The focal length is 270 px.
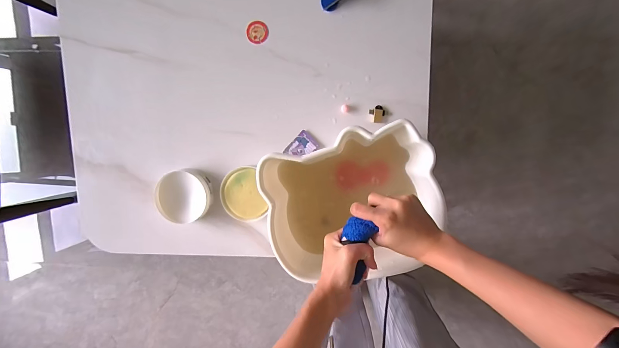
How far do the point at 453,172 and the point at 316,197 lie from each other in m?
0.625

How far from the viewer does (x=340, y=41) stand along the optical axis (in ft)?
1.613

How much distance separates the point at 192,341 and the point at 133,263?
0.383m

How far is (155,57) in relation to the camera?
1.729ft

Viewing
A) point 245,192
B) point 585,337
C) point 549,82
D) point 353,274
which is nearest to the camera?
point 585,337

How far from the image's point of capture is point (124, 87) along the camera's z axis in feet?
1.749

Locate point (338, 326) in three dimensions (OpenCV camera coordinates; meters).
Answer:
(0.073, 0.383, 0.688)

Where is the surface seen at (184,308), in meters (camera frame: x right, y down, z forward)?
(-0.484, 0.519, 1.061)

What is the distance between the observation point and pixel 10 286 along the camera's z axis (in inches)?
44.16

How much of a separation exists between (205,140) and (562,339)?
0.569 meters

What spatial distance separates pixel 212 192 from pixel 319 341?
13.33 inches

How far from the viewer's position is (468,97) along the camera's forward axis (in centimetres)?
85.8

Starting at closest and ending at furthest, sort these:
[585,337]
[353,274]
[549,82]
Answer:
[585,337] → [353,274] → [549,82]

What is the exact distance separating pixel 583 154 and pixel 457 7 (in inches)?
24.19

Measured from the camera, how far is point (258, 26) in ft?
1.634

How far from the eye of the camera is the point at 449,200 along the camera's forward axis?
0.928 m

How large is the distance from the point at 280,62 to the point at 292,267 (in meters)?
0.363

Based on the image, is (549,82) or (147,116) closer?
(147,116)

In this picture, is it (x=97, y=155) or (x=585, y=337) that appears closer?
(x=585, y=337)

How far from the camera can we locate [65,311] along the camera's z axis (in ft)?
3.591

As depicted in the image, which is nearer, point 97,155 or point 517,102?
point 97,155

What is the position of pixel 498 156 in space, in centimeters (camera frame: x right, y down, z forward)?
(61.8, -5.6, 89.7)

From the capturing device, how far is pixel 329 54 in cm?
49.4
